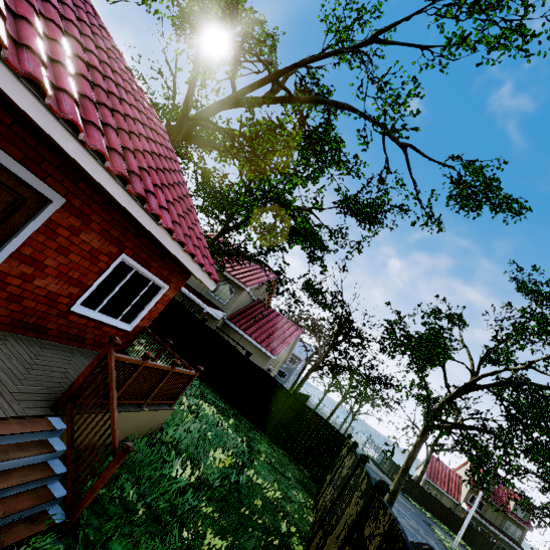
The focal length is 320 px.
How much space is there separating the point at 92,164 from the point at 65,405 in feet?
11.1

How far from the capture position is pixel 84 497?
12.7 ft

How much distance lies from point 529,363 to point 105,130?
17831 millimetres

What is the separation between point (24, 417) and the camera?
3892mm

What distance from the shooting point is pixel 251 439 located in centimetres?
1251

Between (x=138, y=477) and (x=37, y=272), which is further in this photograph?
(x=138, y=477)

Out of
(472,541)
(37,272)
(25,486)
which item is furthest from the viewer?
(472,541)

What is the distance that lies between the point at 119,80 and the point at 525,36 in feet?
55.7

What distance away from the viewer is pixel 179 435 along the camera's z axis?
831cm

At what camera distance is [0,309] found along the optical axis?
5.08m

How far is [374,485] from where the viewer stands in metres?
5.84

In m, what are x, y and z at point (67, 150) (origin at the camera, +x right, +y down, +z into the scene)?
(-2.51, -1.52, 3.98)

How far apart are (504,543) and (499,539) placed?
681mm

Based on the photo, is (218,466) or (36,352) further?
(218,466)

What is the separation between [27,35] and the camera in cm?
354

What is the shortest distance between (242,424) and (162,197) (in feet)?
35.0

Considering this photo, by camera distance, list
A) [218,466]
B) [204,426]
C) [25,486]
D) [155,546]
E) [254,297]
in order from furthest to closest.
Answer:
1. [254,297]
2. [204,426]
3. [218,466]
4. [155,546]
5. [25,486]

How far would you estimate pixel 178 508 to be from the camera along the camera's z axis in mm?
5560

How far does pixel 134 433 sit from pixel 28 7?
22.6 ft

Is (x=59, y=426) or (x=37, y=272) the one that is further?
(x=37, y=272)

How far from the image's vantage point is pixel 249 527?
675 cm

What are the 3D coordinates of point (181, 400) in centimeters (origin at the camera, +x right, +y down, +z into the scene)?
(-301, 406, 1051)

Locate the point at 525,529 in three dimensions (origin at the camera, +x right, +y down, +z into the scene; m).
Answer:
(34.09, 34.57, 42.89)
